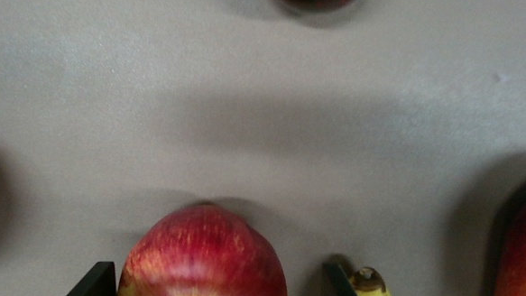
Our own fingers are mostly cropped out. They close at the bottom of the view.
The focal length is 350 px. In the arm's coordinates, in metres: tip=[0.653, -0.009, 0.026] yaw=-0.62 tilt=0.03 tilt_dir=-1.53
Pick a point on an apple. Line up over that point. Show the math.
Apple: at (203, 286)
Spot straight below the gripper: (218, 282)
Offset right in the picture ≈ -0.004 m
Offset up in the picture ≈ 0.014 m
Picture right, in the arm's axes = (cos(yaw), sin(yaw)) = (cos(-0.62), sin(-0.62)) = (0.814, -0.581)
Picture up, in the arm's axes = (-sin(yaw), cos(yaw)) = (0.581, 0.814)
Move = offset right · picture right + offset up · picture up = -0.004 · (0.814, -0.581) + 0.014 · (0.581, 0.814) = (0.005, 0.014) m
Target = tip + move = (0.653, -0.009) + (0.005, 0.014) = (0.658, 0.005) m
Distance to move = √(0.005² + 0.014²) = 0.015 m
Lined up before the move (within 0.02 m)? 0.015 < 0.02, so yes
